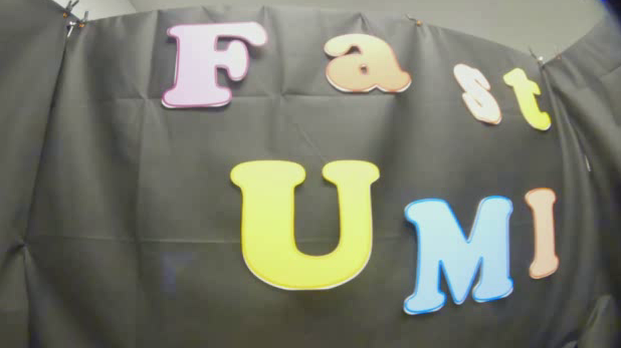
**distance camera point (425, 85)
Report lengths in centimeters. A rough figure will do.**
From the viewpoint of this photo, point (425, 85) is 93cm away.

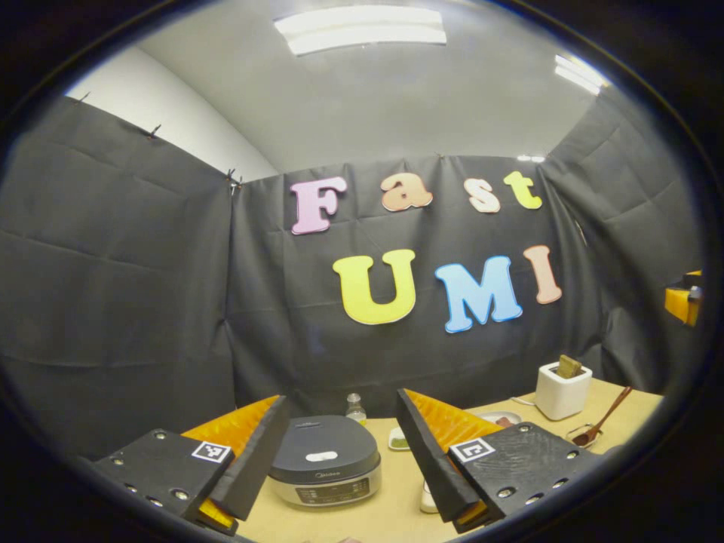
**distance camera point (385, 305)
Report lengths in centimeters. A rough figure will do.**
From the viewpoint of this photo, point (385, 305) is 96cm away.

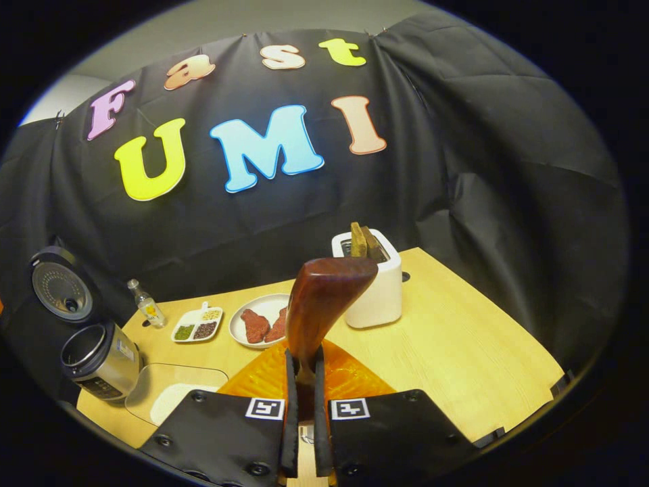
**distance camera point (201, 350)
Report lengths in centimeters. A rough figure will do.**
From the viewpoint of this photo, point (201, 350) is 42cm away.

